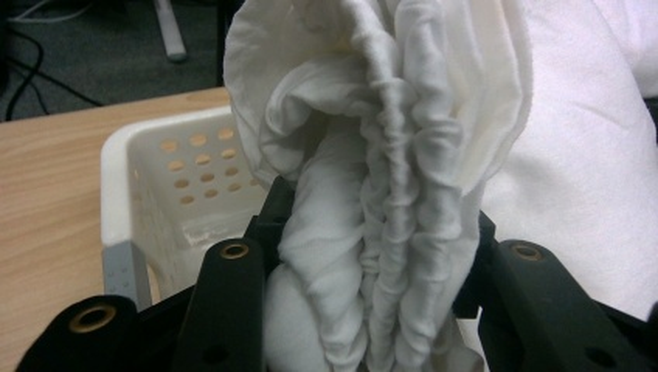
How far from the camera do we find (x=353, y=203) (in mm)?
77

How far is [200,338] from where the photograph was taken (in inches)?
2.00

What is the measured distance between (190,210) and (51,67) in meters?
1.443

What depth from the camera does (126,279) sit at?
11.9 centimetres

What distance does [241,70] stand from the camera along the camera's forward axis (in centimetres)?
9.3

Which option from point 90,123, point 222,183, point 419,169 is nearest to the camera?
point 419,169

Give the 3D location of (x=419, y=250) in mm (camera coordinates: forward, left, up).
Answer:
(65, -17, -12)

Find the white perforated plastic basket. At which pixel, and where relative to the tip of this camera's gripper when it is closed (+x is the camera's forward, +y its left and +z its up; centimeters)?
(179, 179), offset (8.4, 9.7, 0.6)

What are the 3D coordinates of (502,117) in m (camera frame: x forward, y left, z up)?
(0.065, -0.033, 0.013)

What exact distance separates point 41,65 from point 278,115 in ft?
5.258

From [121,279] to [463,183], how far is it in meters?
0.119

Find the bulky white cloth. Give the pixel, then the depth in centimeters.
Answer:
[388, 202], 6.6 centimeters

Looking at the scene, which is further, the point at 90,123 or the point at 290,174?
the point at 90,123

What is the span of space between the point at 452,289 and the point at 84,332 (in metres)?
0.065

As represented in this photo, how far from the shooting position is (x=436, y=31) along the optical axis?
0.059 m

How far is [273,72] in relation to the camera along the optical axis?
90 mm

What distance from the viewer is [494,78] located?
0.212 feet

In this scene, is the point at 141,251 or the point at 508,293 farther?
the point at 141,251

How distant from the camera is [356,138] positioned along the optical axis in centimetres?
8.3
